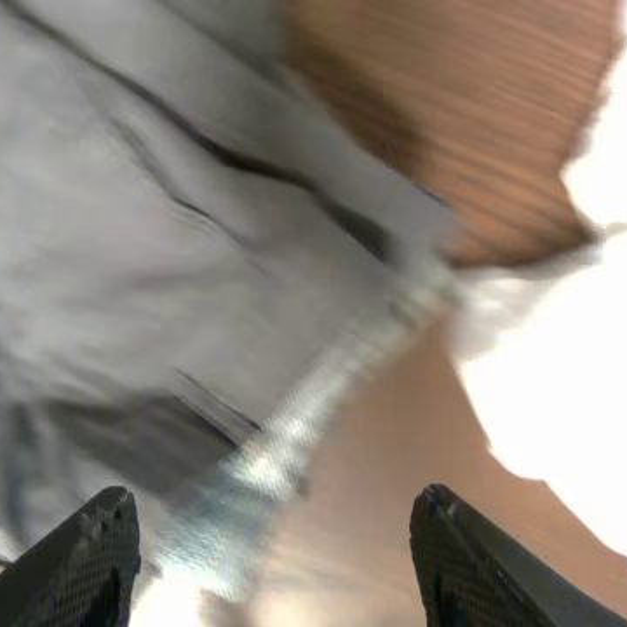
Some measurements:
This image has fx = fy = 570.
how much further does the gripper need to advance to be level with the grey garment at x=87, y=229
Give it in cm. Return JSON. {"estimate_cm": 16.6}
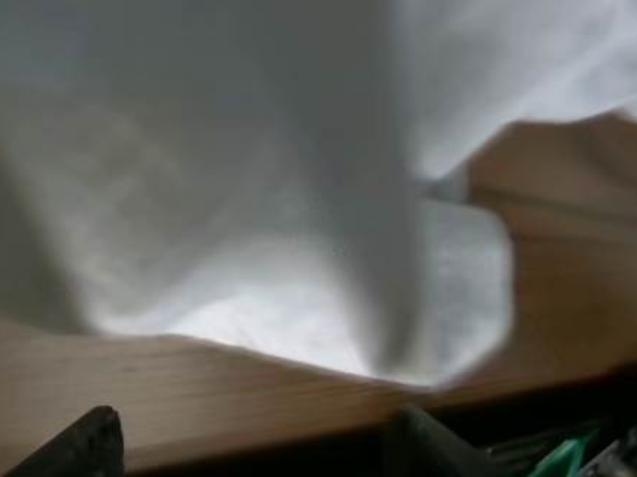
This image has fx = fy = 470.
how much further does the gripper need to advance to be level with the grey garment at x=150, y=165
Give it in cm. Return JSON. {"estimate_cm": 2.4}
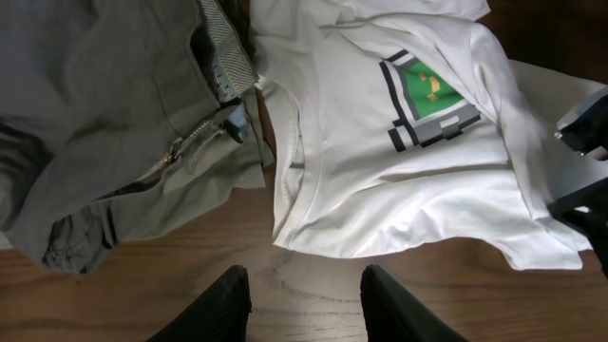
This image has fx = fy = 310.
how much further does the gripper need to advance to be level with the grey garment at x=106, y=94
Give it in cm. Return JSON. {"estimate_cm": 20.1}
